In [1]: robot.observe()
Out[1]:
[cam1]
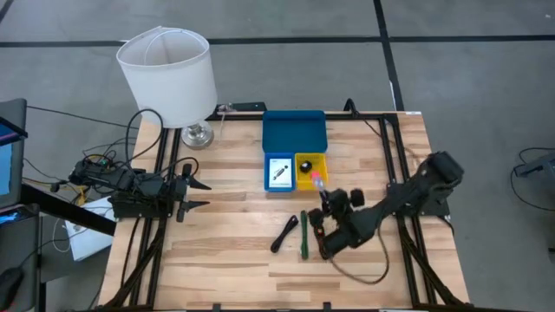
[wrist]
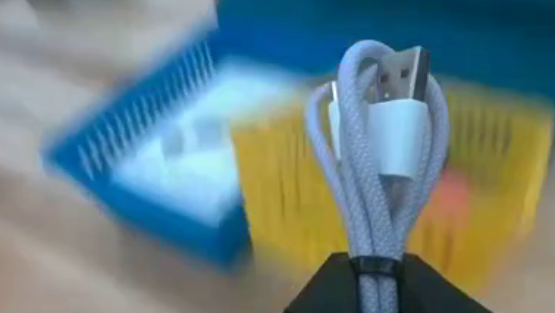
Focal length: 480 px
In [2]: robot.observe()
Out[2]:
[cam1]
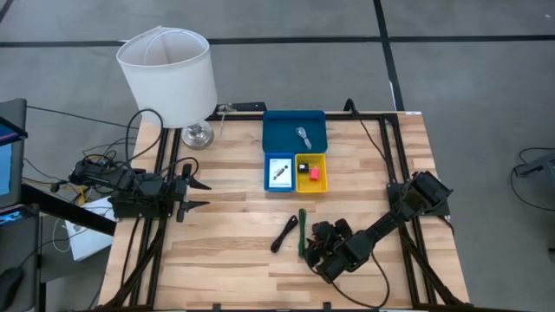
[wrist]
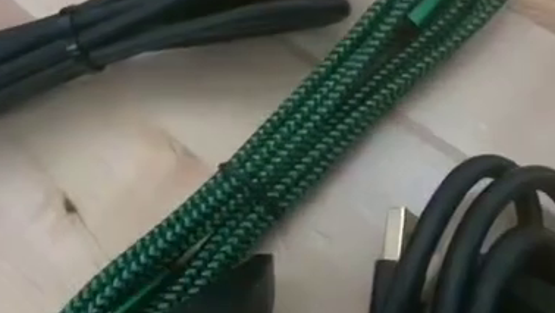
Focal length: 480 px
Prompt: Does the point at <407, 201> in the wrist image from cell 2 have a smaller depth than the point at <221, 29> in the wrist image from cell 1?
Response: yes

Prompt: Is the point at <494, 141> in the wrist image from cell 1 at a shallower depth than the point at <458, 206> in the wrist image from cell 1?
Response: no

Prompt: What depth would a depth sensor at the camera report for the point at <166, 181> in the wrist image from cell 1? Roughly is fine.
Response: about 269 mm

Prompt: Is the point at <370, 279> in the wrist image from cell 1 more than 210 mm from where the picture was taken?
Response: no

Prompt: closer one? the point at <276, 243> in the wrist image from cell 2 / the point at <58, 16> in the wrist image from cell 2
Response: the point at <276, 243> in the wrist image from cell 2

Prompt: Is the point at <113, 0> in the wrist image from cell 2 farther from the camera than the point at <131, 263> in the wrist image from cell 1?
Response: no

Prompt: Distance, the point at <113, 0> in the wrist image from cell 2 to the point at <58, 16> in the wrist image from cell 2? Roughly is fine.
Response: about 14 mm

